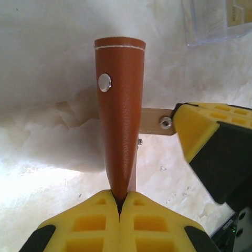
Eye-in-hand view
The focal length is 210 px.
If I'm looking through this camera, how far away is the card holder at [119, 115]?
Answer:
3.1 inches
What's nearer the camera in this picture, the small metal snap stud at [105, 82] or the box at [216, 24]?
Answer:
the small metal snap stud
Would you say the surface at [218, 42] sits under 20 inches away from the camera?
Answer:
yes
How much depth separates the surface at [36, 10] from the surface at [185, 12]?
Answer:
3.3 inches
